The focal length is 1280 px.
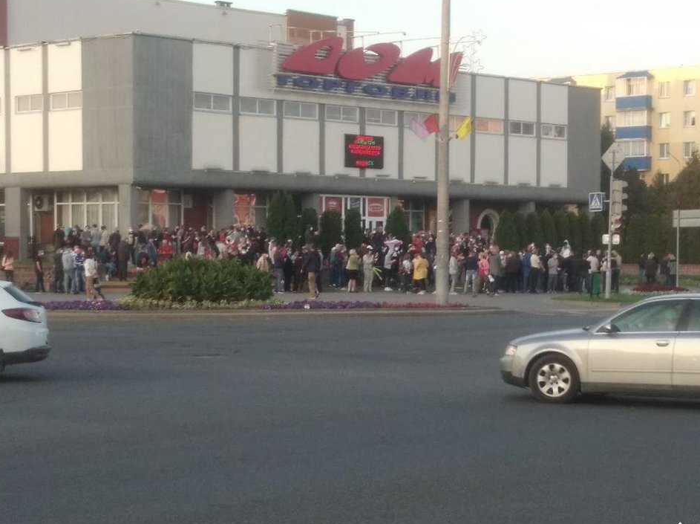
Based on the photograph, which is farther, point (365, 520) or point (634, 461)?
point (634, 461)

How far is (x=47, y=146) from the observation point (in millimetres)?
54023

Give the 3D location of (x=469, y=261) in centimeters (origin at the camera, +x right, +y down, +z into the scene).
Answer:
(391, -2, 4190)

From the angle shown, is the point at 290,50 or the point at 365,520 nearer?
the point at 365,520

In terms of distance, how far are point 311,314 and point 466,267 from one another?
11.7 metres

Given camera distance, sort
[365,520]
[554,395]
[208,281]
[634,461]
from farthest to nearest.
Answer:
[208,281] → [554,395] → [634,461] → [365,520]

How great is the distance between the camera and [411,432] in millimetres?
12644

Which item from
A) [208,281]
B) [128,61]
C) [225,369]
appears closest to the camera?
[225,369]

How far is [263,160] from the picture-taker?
56.1 metres

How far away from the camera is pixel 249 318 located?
30943 mm

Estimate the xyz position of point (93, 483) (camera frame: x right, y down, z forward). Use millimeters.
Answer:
(-1992, 1716, 9913)

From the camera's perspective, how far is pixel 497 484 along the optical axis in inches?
383

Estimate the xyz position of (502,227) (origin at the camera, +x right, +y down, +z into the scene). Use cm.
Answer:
(677, -154, 5676)

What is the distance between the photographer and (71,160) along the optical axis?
53.2 metres

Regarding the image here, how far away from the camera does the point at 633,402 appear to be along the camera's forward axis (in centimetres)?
1538

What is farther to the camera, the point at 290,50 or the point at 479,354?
the point at 290,50

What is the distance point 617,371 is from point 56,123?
1674 inches

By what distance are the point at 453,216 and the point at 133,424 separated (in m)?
51.8

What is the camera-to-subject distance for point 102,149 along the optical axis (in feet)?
172

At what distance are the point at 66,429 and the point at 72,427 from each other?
17cm

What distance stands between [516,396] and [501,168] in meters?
49.8

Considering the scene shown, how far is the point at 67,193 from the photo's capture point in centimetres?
5551

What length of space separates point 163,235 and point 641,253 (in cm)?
2776
